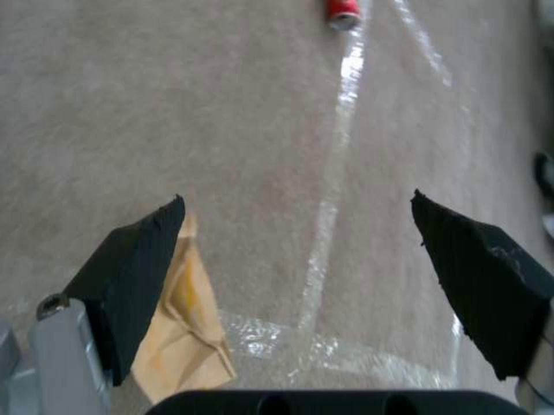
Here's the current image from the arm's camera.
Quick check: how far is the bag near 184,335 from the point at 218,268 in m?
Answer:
Going straight from the bag near 184,335 to the point at 218,268 covers 0.090 m.
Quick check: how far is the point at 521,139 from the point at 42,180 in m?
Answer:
Going straight from the point at 521,139 to the point at 42,180 covers 1.658 m.
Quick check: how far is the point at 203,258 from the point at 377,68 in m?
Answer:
Going straight from the point at 203,258 to the point at 377,68 covers 0.488 m.
